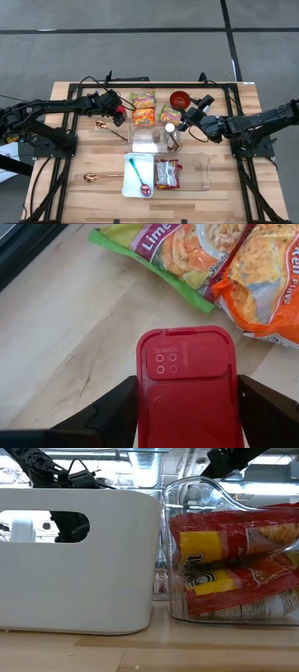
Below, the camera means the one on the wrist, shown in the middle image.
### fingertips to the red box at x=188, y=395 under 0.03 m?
Yes.

